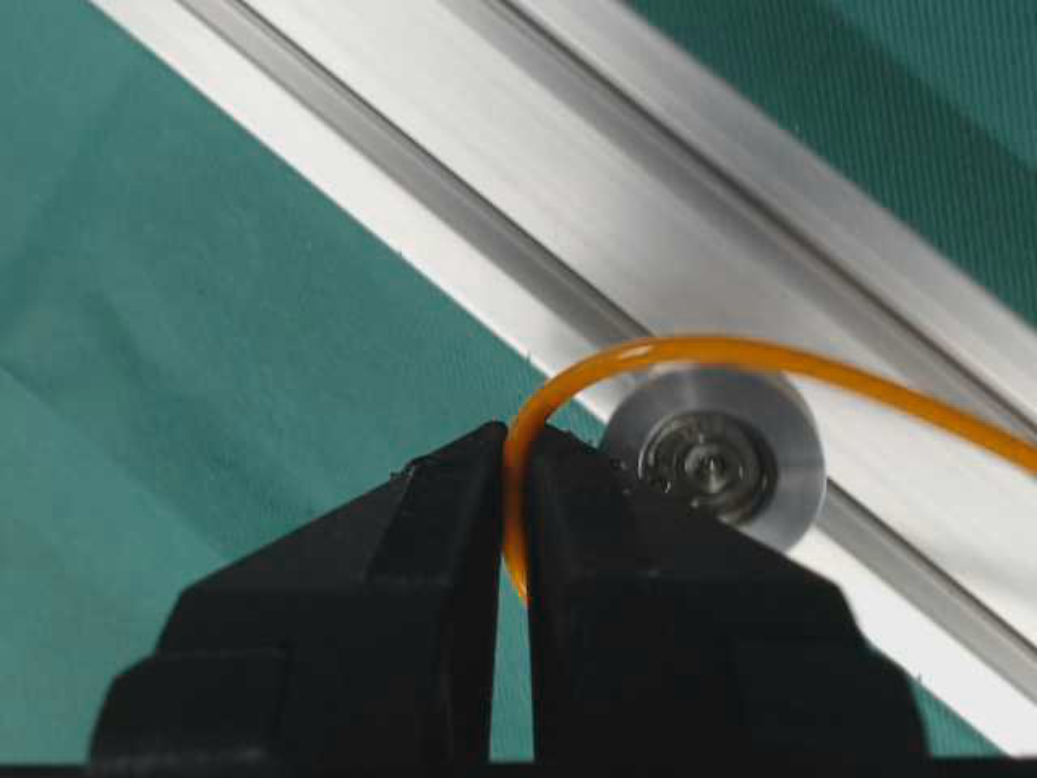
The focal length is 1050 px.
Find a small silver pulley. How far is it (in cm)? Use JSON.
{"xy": [721, 438], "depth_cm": 14.7}
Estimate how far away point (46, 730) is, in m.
0.272
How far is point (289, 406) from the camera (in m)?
0.236
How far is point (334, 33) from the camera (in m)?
0.189
